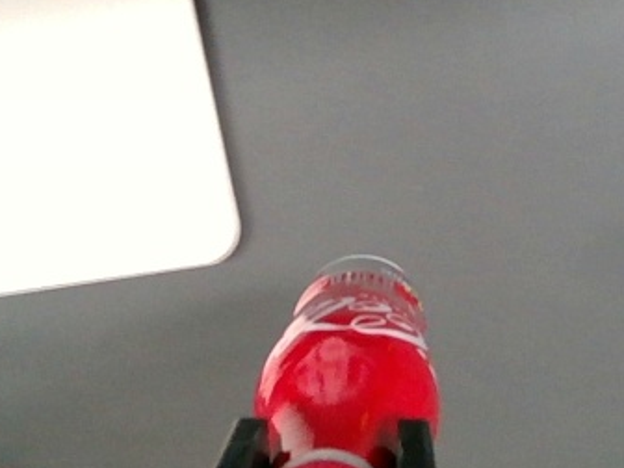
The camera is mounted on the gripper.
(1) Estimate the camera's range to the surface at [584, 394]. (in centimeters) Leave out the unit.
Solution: 58.9
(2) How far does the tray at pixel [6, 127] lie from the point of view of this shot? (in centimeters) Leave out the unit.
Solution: 60.9
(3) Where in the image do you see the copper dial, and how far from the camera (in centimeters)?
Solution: No copper dial in view
